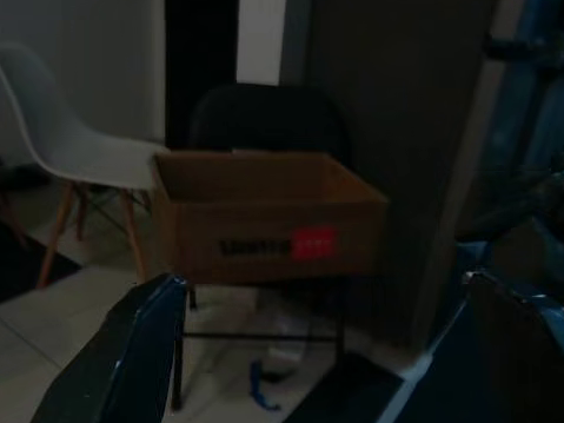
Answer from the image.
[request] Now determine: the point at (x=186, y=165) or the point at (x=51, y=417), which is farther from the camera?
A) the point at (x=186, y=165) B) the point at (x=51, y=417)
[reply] A
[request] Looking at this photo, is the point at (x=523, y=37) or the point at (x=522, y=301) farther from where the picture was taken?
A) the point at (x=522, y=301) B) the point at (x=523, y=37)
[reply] B
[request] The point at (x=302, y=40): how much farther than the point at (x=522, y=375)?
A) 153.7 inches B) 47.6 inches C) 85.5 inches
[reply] B
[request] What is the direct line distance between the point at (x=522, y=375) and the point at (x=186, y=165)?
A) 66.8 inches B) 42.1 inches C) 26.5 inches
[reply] B
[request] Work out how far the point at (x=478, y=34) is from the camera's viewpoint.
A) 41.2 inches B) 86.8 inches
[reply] A
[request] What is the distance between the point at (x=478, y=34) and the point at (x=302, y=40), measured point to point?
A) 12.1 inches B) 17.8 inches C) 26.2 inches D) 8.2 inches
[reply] B
